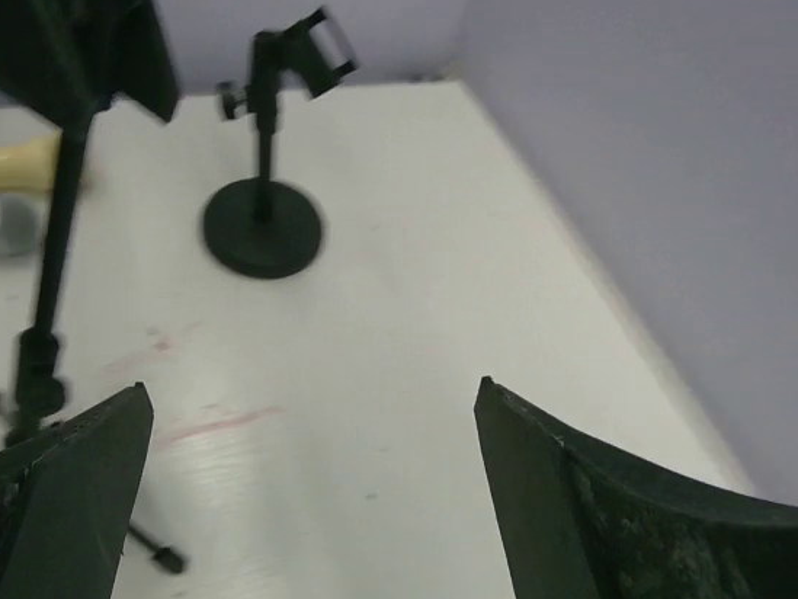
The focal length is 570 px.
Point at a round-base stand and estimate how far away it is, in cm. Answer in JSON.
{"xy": [269, 249], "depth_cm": 51.9}
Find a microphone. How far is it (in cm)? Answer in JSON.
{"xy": [2, 226], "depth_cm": 45.7}
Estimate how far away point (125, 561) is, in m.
0.366
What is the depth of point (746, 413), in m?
0.453
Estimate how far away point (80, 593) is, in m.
0.107
